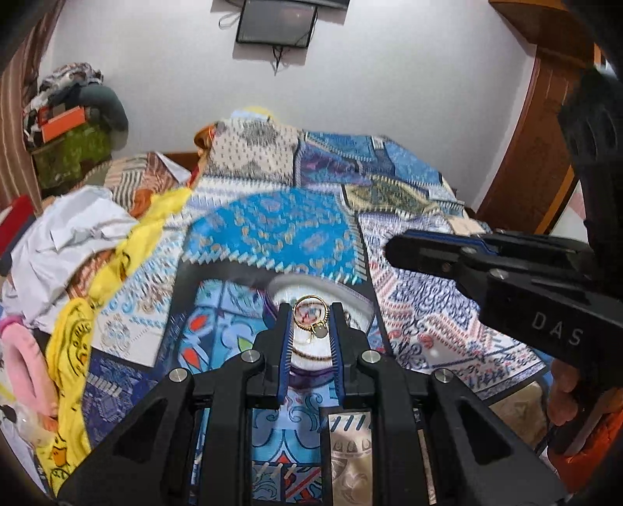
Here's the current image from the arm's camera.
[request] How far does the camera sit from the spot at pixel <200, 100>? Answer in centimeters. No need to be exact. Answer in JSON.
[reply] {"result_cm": 110}
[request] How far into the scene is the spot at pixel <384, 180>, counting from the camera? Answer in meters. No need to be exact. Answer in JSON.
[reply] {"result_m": 0.54}
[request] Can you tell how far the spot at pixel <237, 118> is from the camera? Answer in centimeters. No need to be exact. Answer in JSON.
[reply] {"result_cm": 55}
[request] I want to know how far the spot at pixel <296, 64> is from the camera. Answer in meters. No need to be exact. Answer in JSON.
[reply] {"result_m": 1.06}
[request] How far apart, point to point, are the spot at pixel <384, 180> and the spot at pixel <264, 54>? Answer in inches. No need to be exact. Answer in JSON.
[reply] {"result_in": 44}
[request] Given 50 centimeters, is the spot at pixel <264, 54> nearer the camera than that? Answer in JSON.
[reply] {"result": false}
